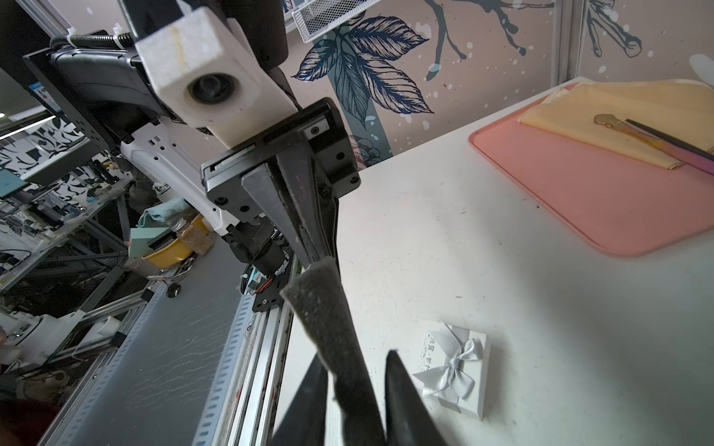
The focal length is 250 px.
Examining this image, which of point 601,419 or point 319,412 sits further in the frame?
point 601,419

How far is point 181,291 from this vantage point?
686 mm

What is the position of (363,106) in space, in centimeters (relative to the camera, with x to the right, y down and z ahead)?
(2.2, -28.4, 67.4)

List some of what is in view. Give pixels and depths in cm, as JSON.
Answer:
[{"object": "pink tray", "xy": [580, 193], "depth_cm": 37.8}, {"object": "yellow cloth", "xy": [618, 104], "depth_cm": 44.7}]

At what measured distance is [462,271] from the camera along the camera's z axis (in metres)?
0.379

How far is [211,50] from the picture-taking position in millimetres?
88

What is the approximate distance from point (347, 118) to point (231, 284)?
1.644 ft

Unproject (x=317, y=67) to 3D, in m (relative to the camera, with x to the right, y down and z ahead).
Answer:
(-0.092, -0.350, 0.616)

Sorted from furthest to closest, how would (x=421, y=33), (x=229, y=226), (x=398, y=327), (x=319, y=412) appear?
(x=421, y=33) → (x=229, y=226) → (x=398, y=327) → (x=319, y=412)

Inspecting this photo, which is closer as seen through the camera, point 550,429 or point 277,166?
point 277,166

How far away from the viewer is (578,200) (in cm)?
37.1

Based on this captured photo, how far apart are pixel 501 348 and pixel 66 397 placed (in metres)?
0.937

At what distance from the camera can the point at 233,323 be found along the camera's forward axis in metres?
0.514

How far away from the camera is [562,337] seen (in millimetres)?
276

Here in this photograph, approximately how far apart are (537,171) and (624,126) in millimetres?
144

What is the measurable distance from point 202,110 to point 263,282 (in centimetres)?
48.3

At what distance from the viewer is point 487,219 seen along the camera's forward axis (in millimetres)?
424

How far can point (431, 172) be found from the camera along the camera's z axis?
1.879ft
